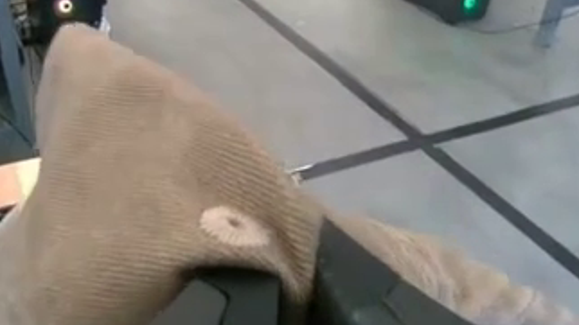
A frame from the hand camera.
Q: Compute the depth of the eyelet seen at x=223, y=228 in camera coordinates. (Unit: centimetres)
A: I'd estimate 8.5 cm.
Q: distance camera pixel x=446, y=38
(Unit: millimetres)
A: Pixel x=446, y=38 sits about 3392 mm away.
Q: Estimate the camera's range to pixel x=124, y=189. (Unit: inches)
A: Close to 3.7 in.
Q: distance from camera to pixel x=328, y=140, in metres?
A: 2.541 m.
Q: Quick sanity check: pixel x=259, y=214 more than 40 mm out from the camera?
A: Yes.
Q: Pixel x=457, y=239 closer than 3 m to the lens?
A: Yes.
